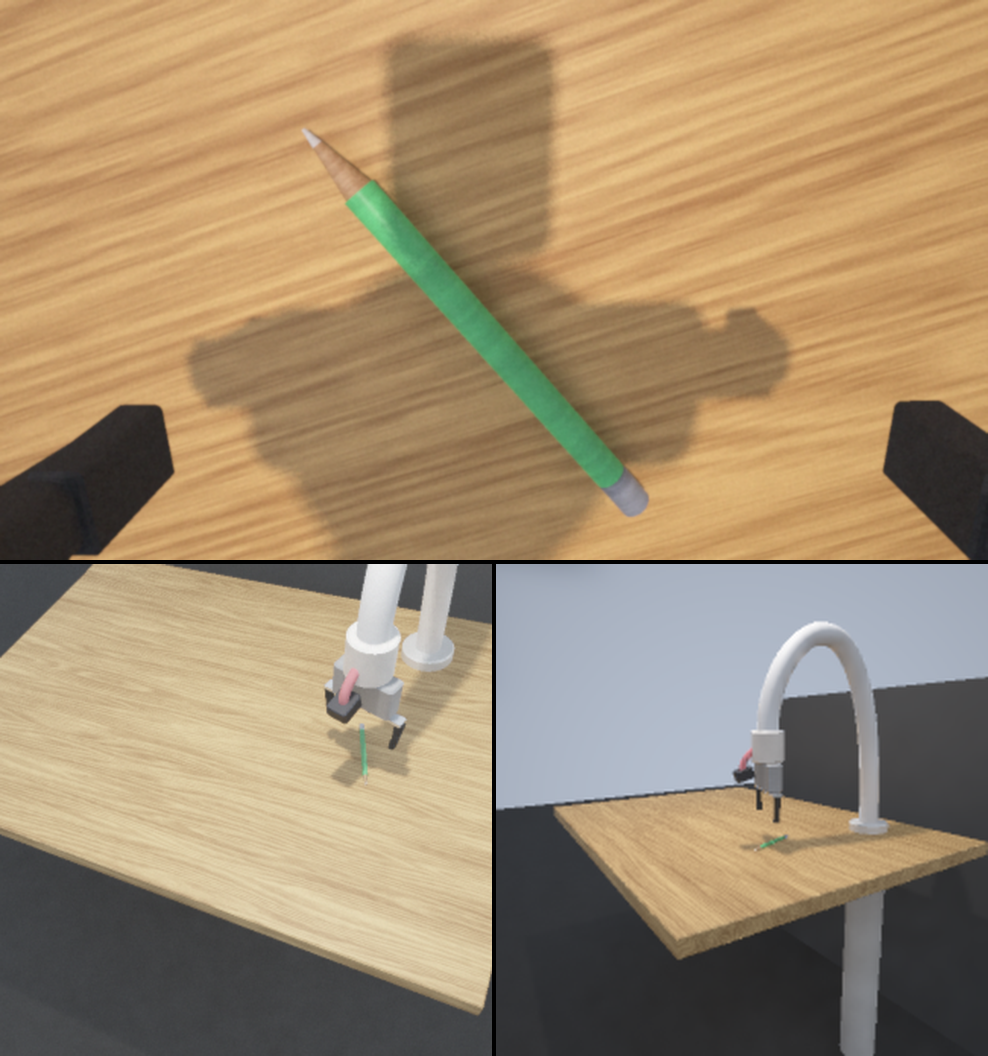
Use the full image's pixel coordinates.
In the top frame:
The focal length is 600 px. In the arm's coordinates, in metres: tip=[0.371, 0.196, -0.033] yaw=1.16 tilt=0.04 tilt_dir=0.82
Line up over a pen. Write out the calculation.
Pen: pixel (479, 329)
Spot straight below the gripper: (508, 300)
Gap right in the picture ≈ -0.007 m
Gap up in the picture ≈ -0.004 m
Picture right, in the arm's axes = (cos(yaw), sin(yaw)) = (cos(1.16), sin(1.16)) = (0.399, 0.917)
Picture up, in the arm's axes = (-sin(yaw), cos(yaw)) = (-0.917, 0.399)
Move = gap right · picture right + gap up · picture up = -0.007 · (0.399, 0.917) + (-0.004) · (-0.917, 0.399) = (0.001, -0.008) m
New position = tip + move = (0.371, 0.196) + (0.001, -0.008) = (0.372, 0.188) m
Distance to move = √(0.001² + (-0.008)²) = 0.008 m
Already lined up (within 0.02 m)? 0.008 < 0.02, so yes
